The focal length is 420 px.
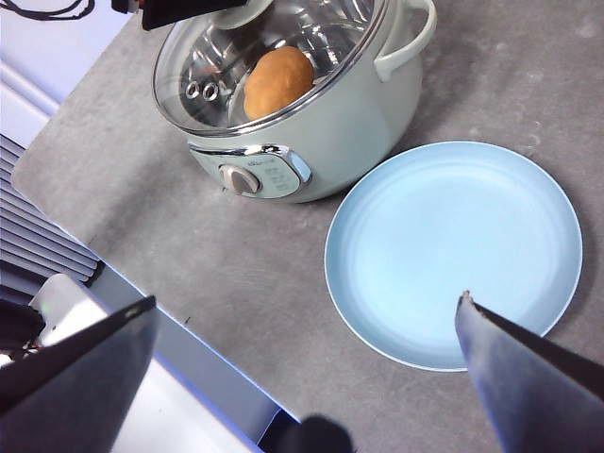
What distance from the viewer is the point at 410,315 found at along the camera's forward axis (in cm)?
35.2

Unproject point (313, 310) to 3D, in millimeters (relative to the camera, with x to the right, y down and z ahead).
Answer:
(4, 79, 396)

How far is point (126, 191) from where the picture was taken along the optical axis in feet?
1.947

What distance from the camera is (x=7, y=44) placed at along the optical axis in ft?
4.298

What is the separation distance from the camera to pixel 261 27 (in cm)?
47.0

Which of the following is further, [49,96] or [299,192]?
[49,96]

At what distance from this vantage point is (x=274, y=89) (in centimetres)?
40.2

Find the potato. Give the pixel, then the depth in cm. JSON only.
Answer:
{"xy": [276, 80], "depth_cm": 40.3}

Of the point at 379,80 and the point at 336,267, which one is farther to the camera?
the point at 336,267

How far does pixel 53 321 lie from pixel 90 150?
0.282 metres

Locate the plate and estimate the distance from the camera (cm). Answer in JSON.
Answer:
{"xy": [453, 251], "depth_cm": 36.2}

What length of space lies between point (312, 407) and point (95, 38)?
4.905ft

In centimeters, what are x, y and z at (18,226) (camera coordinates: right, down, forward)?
(-98.2, 0.6, 144.2)

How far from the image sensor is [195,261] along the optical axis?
1.586 ft

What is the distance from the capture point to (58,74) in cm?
144.6

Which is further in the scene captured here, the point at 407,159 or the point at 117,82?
the point at 117,82

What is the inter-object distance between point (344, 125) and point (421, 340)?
18.5 cm

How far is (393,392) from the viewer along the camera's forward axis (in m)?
0.337

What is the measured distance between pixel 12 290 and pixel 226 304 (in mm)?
1399
